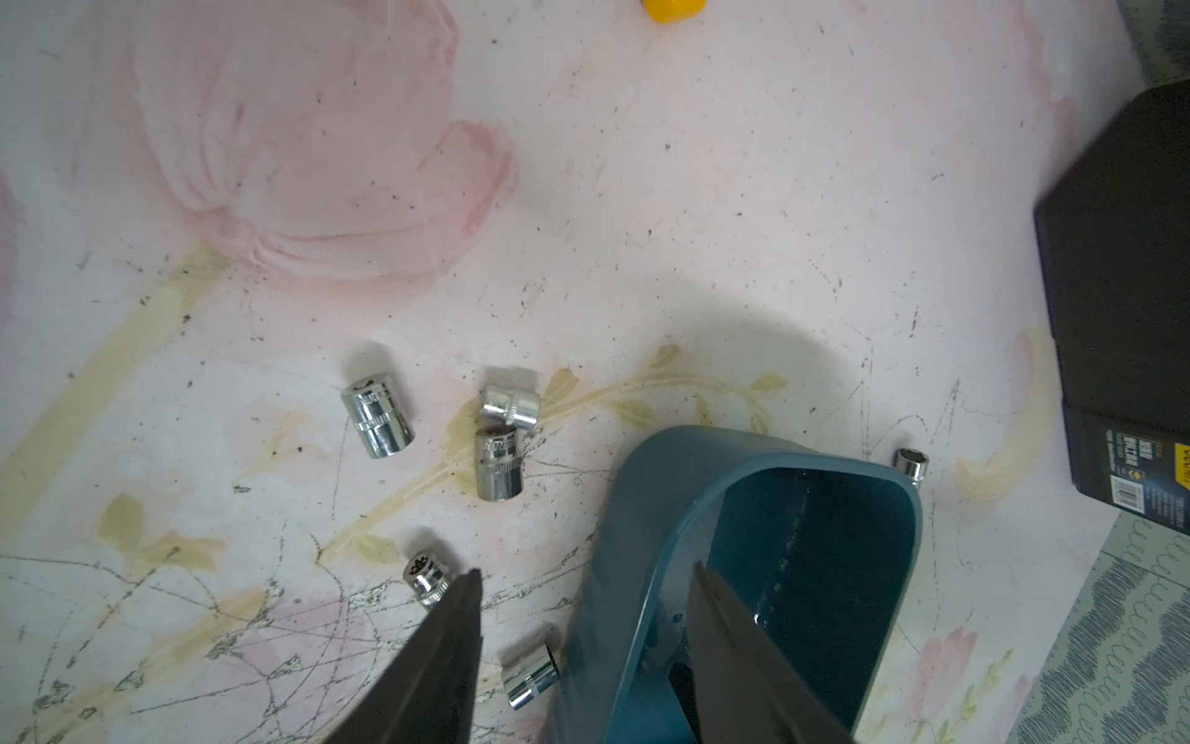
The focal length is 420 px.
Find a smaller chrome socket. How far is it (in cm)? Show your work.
Position in the image: (514, 407)
Edge pixels: (482, 400), (539, 413)
Apparent size = √((539 - 482)² + (413 - 400)²) = 58 px
True size ≈ 2.4 cm
Distance from the camera = focal length × true size / apparent size = 420 × 2.4 / 58 = 17.4 cm
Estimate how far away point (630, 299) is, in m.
0.199
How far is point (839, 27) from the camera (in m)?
0.211
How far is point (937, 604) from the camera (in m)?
0.380
